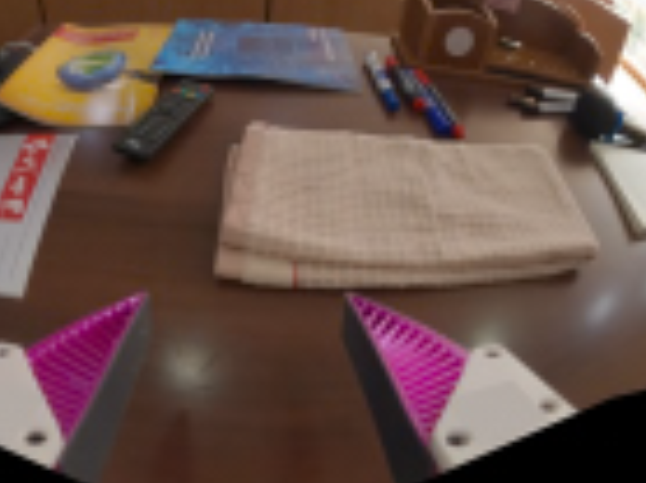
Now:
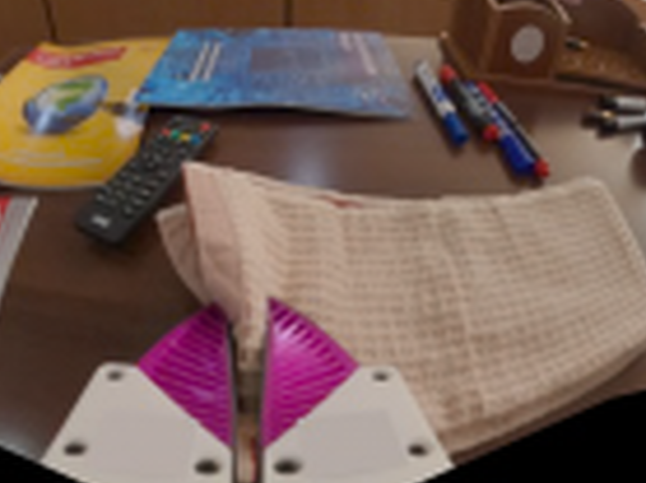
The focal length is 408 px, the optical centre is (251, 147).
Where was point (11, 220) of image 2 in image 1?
[57, 148]
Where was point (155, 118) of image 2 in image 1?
[167, 81]
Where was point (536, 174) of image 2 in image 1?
[453, 135]
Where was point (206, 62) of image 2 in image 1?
[204, 44]
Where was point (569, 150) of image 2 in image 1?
[487, 123]
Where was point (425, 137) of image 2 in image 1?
[367, 104]
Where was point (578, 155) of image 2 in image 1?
[495, 127]
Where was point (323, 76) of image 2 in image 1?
[293, 59]
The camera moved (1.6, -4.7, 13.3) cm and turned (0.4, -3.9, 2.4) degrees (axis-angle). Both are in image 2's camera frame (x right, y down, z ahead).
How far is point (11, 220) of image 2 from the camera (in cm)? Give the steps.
Same point in image 1: (57, 148)
Lens distortion: too large to triangulate
Depth ≈ 29.2 cm
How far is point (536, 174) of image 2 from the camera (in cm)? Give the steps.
Same point in image 1: (453, 135)
Lens distortion: too large to triangulate
Depth ≈ 30.4 cm
